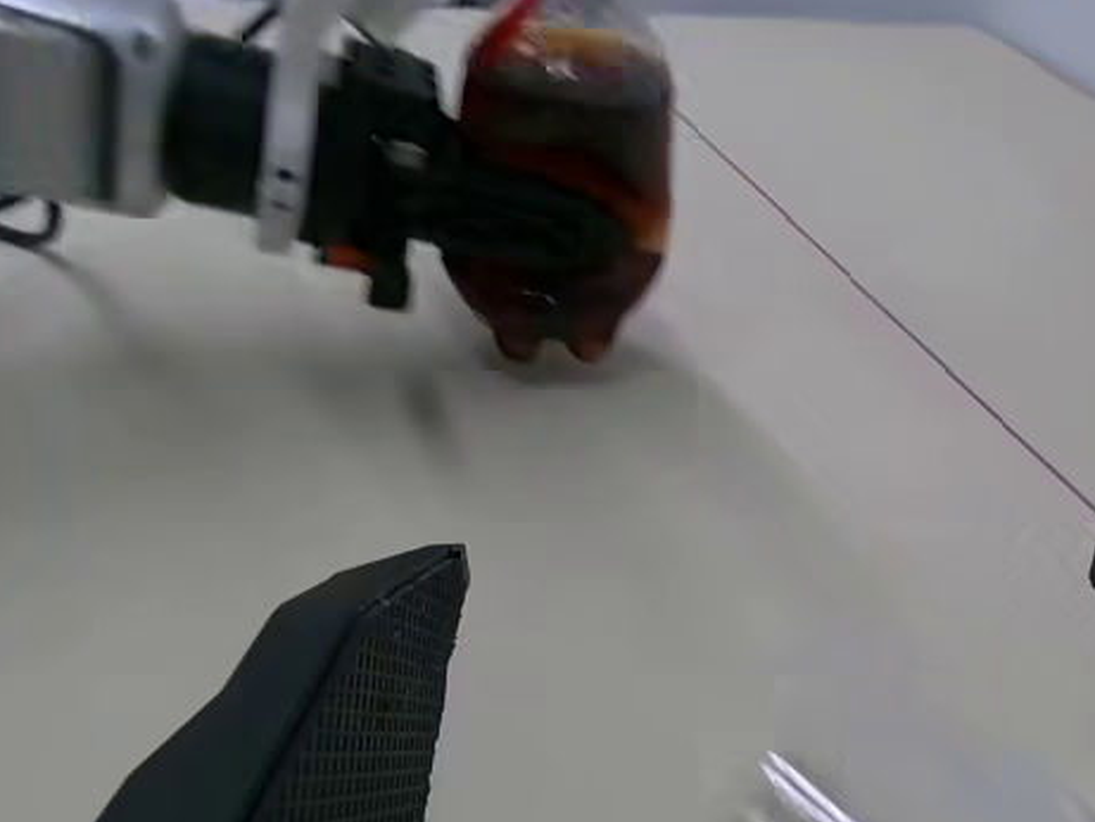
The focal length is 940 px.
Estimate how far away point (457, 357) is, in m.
0.34
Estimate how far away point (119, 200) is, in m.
0.26
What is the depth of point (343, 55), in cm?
26.2
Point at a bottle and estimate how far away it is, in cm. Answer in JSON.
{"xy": [568, 79], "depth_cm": 28.2}
